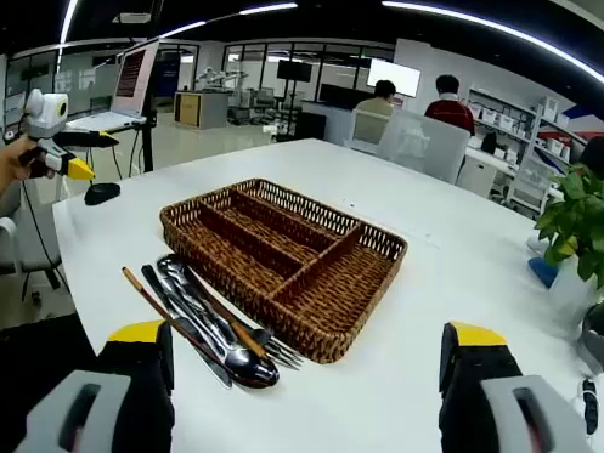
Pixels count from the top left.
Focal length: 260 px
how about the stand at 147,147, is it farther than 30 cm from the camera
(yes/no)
Yes
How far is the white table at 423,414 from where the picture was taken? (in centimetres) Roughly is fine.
20 cm
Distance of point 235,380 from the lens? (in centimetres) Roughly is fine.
22 cm
